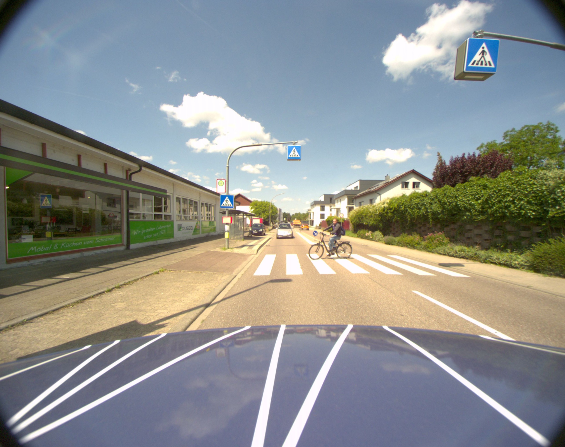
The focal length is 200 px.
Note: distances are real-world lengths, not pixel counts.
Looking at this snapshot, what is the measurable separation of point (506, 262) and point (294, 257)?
772 centimetres

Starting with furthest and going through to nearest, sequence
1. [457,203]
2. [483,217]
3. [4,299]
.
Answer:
1. [457,203]
2. [483,217]
3. [4,299]

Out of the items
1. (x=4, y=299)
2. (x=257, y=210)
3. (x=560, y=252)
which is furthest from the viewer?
(x=257, y=210)

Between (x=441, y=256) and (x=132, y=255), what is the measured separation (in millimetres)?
14896

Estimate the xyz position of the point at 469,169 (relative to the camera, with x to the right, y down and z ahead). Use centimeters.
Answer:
(1194, -363, 1272)

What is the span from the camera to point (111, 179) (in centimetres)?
768

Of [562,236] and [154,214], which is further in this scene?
[154,214]

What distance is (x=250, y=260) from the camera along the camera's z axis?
9084 mm

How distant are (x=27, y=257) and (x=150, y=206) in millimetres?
6293

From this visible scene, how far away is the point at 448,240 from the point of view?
10.4 meters

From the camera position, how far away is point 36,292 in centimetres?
433

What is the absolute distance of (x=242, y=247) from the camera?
12414 mm

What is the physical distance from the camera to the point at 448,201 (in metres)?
10.1

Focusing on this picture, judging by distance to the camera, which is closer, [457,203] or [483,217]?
[483,217]

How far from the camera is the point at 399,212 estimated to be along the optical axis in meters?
14.6

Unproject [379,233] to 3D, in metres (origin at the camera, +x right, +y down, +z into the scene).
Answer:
(8.23, 0.68, 17.05)

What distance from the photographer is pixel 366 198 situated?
38.8m

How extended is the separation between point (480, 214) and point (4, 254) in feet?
56.2

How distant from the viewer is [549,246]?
6284 mm

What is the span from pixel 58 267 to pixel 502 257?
1651cm

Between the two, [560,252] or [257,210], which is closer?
[560,252]

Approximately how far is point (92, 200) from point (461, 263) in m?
19.5

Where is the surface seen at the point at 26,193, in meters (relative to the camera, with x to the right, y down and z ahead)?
(-10.94, -1.35, 8.45)
